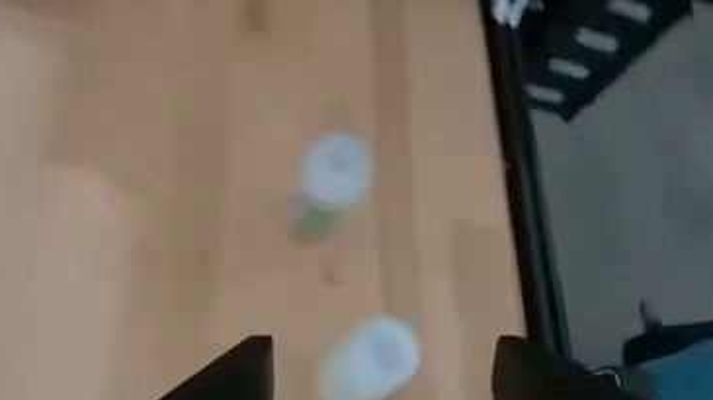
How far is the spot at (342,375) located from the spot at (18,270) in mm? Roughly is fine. 164 mm
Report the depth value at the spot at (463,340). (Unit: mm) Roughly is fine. 369 mm
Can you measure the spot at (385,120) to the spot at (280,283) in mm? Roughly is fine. 147 mm
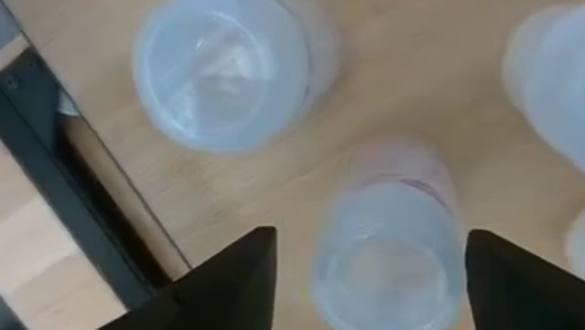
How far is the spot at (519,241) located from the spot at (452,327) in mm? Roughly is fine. 37 mm
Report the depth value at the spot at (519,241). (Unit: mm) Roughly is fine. 152 mm
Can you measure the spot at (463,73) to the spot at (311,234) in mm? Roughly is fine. 71 mm
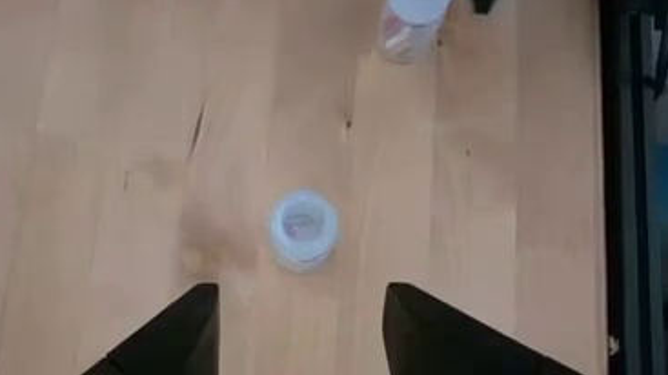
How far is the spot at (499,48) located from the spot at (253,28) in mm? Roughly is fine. 149 mm
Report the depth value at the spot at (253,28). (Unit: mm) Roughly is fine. 365 mm
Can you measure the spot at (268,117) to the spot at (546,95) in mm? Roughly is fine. 165 mm
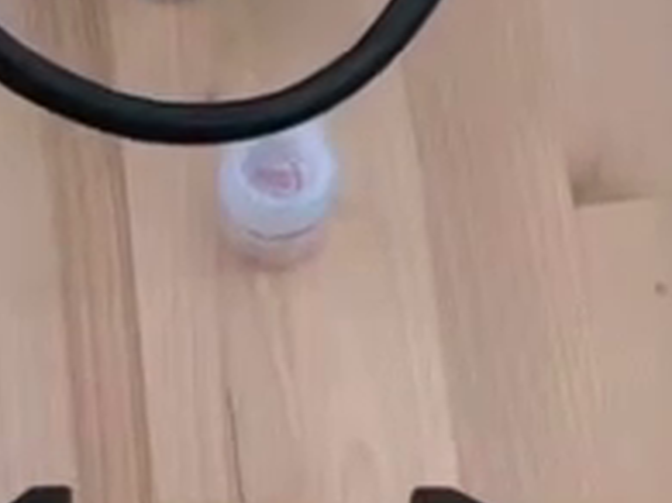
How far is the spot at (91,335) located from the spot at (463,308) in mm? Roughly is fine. 118 mm
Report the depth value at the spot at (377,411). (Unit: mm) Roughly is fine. 354 mm
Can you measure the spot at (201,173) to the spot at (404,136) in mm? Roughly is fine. 67 mm
